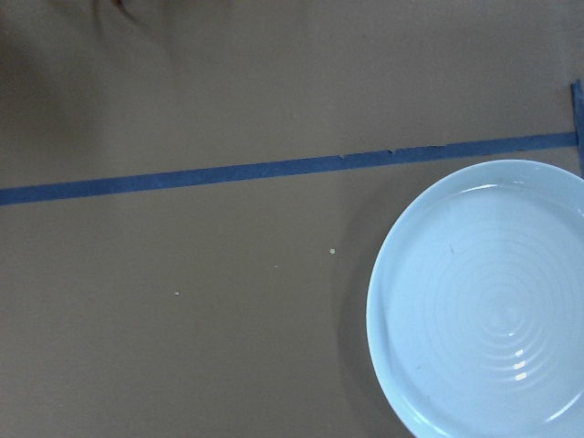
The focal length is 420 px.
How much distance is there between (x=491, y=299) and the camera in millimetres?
267

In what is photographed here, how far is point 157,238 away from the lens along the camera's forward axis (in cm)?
25.3

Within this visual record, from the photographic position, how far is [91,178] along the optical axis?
0.251 m

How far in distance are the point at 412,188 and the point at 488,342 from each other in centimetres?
10.8

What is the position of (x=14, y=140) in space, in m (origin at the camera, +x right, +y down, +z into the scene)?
(-0.163, -0.048, 0.248)

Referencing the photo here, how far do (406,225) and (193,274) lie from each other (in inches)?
5.20

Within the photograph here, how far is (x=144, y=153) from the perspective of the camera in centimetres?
25.5

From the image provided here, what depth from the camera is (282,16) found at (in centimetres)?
26.8

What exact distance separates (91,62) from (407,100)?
0.643ft

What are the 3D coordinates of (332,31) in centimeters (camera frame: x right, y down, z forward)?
(2.6, -12.1, 27.0)

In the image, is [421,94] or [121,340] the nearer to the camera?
[121,340]

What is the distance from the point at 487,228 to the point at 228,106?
7.05 inches

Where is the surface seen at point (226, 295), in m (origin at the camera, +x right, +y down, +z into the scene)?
(-0.040, 0.044, 0.256)

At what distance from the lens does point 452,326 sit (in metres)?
0.266

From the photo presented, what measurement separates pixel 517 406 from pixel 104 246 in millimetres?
271

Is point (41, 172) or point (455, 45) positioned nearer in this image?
point (41, 172)

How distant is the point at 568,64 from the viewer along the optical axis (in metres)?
0.284

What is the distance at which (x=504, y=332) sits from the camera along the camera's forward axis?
0.875 ft

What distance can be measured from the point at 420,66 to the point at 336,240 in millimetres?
126

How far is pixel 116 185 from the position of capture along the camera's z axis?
0.252 meters
